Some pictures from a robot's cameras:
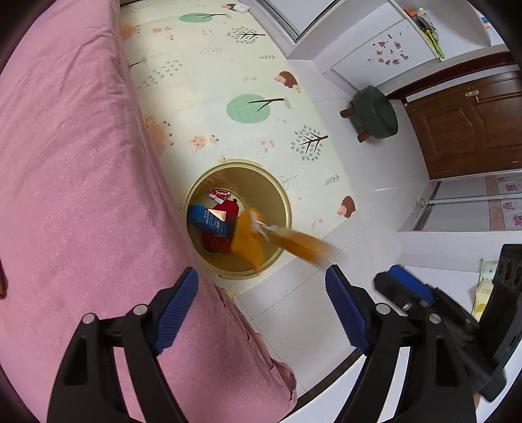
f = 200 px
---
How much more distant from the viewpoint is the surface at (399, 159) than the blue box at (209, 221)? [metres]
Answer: 0.748 metres.
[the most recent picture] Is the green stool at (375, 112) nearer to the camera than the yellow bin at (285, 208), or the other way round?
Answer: The yellow bin.
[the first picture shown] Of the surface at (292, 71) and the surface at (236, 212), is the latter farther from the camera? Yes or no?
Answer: No.
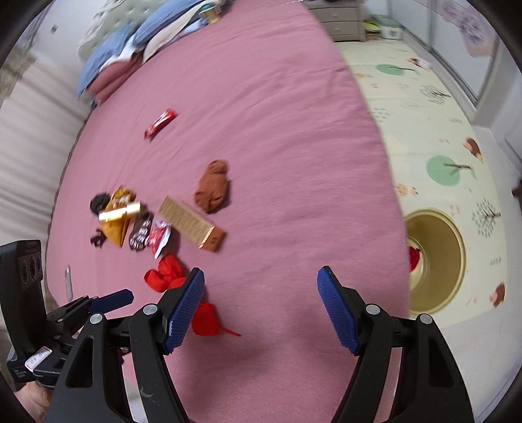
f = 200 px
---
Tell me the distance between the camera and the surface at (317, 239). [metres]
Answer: 0.249 metres.
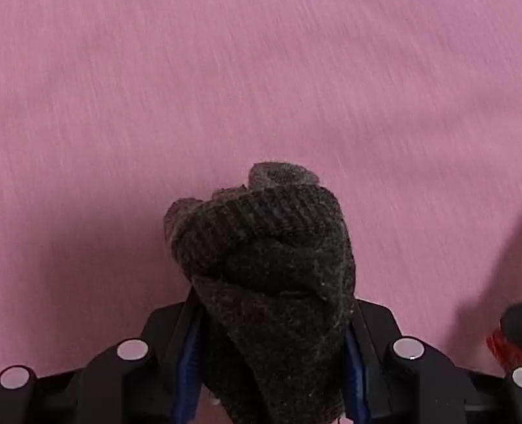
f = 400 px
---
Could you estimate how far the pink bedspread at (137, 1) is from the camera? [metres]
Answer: 0.147 metres.
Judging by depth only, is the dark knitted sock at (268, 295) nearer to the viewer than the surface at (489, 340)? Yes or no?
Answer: Yes.
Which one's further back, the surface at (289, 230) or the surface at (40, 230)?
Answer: The surface at (40, 230).
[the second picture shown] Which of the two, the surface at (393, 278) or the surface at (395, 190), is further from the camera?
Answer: The surface at (395, 190).
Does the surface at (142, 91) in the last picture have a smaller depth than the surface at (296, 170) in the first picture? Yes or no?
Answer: Yes.
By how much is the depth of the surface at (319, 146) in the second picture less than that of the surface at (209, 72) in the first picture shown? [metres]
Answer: 0.420 metres.
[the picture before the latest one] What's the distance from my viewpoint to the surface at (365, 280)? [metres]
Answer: 0.215 metres.
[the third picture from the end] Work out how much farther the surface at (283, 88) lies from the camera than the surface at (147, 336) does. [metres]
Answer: 0.803 metres.
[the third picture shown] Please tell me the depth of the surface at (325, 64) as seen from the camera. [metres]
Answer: 0.169 metres.
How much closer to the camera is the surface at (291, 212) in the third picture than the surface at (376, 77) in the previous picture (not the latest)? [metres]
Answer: 0.727 metres.
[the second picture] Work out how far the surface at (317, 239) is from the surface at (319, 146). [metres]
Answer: 0.143 metres.
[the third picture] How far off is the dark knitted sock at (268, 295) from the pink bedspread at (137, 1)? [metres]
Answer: 0.133 metres.
